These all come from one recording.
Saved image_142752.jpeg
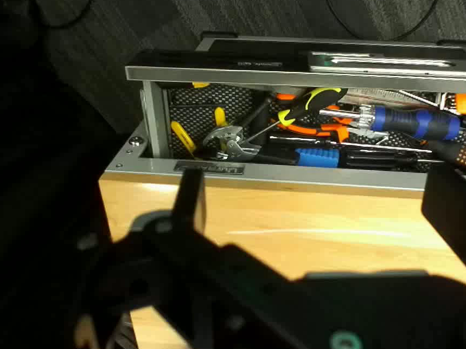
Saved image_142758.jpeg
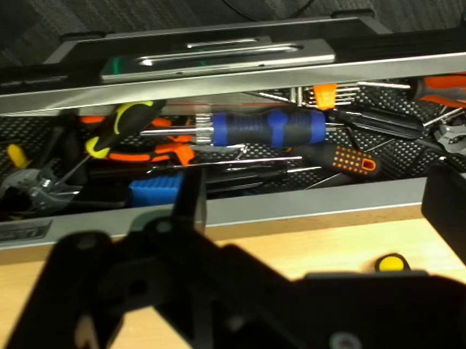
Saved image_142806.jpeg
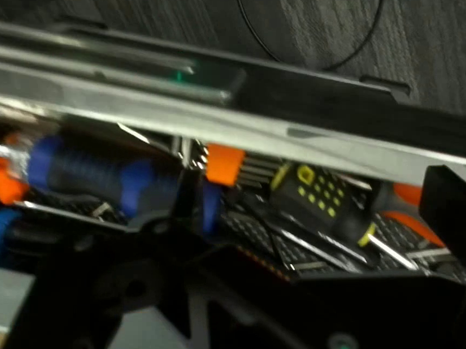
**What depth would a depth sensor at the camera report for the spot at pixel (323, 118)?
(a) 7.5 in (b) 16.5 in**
a

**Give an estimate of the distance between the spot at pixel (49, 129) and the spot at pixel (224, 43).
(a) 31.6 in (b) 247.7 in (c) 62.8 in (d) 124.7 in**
a

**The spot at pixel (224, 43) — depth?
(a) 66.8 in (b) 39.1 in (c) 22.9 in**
b

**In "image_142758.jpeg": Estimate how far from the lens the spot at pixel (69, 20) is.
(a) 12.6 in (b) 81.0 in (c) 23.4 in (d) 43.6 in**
d

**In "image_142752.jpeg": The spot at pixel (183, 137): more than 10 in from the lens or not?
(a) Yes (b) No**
a

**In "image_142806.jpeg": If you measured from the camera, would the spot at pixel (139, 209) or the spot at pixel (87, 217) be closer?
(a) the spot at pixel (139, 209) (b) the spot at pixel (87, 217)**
a

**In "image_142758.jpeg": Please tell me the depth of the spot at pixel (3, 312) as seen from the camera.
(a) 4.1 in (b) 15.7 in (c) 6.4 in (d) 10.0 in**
b

